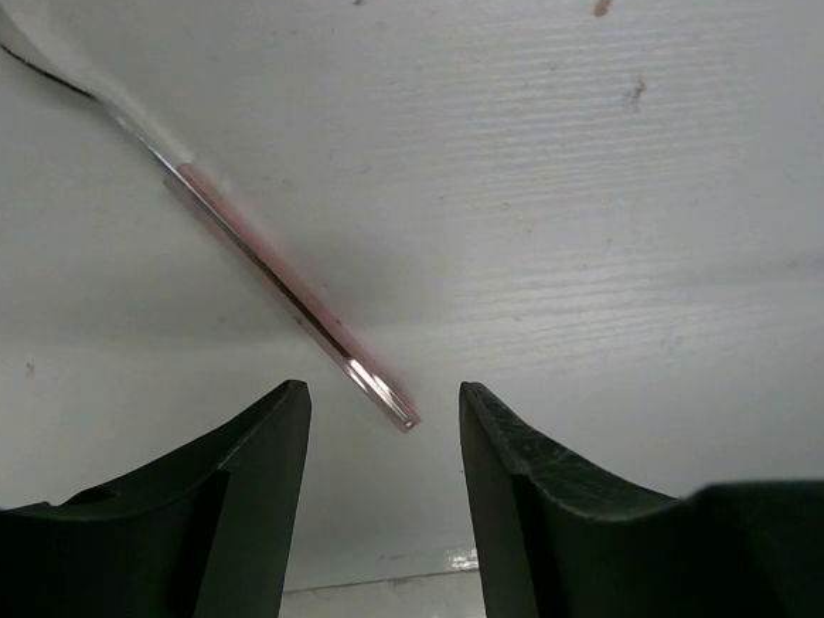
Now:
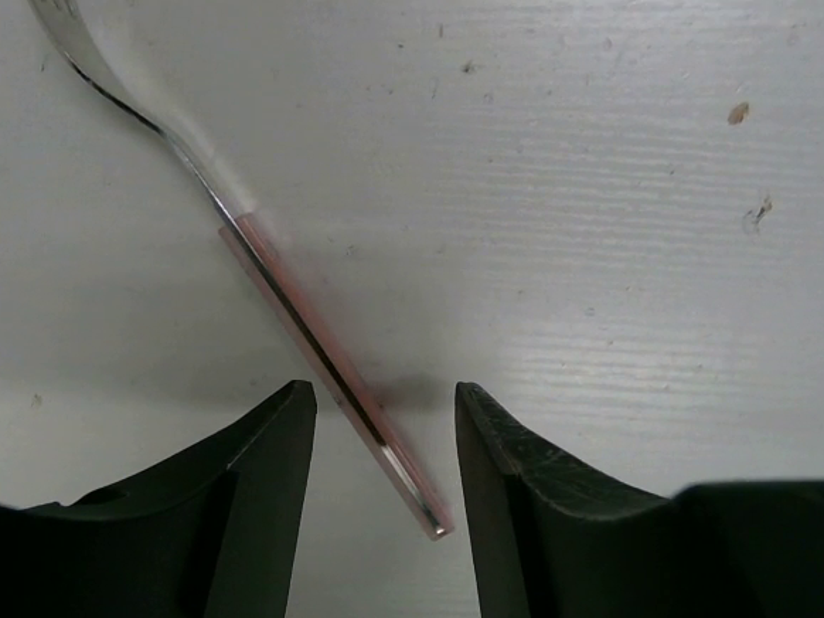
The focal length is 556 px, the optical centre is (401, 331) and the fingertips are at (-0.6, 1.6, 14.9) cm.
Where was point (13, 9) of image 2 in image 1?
out of view
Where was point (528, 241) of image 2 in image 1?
[440, 150]
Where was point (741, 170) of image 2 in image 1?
[613, 57]
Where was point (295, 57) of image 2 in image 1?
[203, 13]
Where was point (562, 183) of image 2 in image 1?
[461, 93]
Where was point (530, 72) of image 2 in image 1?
out of view
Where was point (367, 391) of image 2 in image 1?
[324, 310]
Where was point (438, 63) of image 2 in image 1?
[331, 0]
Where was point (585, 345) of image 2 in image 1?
[507, 236]
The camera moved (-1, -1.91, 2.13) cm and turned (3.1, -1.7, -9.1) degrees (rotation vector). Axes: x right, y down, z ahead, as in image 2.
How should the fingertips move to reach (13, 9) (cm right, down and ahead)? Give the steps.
Match in image 1: out of view, so can't triangulate
Depth by eye ≈ 14.0 cm
Right of the camera ≈ -9.9 cm
Down from the camera ≈ -8.2 cm
Offset = (right, down, depth) - fingertips = (-9.9, -8.2, 14.0) - (-0.6, 1.6, 14.9) = (-9.3, -9.8, -0.9) cm
Between the fingers? no
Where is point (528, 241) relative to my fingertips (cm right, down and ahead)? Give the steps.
Match in image 1: (440, 150)
Lens distortion: small
Without the rotation = (440, 150) rotated by (-3.1, 1.7, 9.1) degrees = (481, 192)
Disparity in y = 192 - 241 = -49 px
Pixels from centre = 192 - 331 = -139 px
Depth = (focal length * move down - pixels from centre * move ahead) / disparity = (556 * (-1.91) - (-139) * 2.13) / (-49) = (-1061.96 - (-296.07)) / (-49) = -765.89 / (-49) = 15.6 cm
Right of the camera = (x - centre x) * depth / focal length = (528 - 401) * 15.6 / 556 = 3.6 cm
Down from the camera = (y - centre y) * depth / focal length = (241 - 331) * 15.6 / 556 = -2.5 cm
Offset = (right, down, depth) - fingertips = (3.6, -2.5, 15.6) - (-0.6, 1.6, 14.9) = (4.2, -4.1, 0.7) cm
Between the fingers? no
